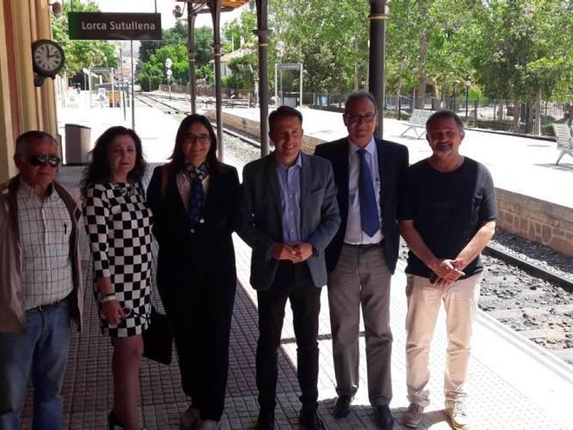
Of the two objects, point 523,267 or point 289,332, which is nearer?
point 289,332

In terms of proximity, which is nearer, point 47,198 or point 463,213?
point 47,198

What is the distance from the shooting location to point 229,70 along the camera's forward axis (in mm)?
78030

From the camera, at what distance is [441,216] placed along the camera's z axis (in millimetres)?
3617

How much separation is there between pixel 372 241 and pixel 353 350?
0.66m

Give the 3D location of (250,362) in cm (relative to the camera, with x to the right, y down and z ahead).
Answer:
(-26, 105, 477)

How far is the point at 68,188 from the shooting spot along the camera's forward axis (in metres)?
3.07

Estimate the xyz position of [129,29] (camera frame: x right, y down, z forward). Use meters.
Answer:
(-3.61, -4.29, 15.36)

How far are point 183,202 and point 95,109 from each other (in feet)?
144

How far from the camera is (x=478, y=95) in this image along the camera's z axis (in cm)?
4432

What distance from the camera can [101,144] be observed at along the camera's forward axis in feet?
10.3

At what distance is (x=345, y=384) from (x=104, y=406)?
1476 millimetres

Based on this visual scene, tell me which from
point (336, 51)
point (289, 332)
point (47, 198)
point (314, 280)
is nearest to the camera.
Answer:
point (47, 198)

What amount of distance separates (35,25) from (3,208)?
13.3 metres

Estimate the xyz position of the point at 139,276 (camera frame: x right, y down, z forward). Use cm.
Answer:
(-70, 30, 319)

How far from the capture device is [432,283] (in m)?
3.70

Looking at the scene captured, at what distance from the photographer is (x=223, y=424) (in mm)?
3829

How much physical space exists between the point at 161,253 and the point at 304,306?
80 cm

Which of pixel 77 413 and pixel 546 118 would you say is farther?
pixel 546 118

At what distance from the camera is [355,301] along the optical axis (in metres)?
3.76

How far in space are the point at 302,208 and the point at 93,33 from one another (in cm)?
1303

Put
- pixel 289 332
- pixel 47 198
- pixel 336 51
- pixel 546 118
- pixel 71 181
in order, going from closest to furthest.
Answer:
pixel 47 198 → pixel 289 332 → pixel 71 181 → pixel 546 118 → pixel 336 51

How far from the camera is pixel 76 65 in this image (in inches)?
1470
